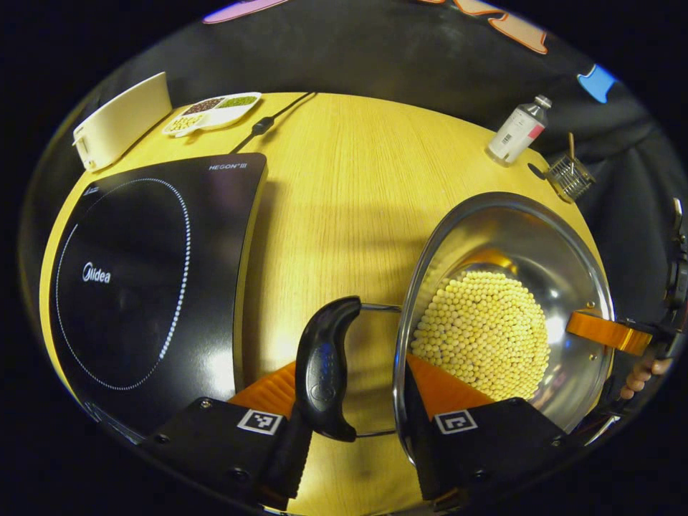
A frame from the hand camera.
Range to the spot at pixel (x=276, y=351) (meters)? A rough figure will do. 0.16 m
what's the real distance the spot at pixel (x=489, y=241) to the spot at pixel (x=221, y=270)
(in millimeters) 209 mm
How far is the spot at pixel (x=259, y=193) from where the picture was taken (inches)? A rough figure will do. 6 in
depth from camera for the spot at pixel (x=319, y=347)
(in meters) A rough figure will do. 0.09 m
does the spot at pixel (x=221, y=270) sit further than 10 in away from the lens nope
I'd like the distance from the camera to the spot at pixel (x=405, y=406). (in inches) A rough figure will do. 3 in
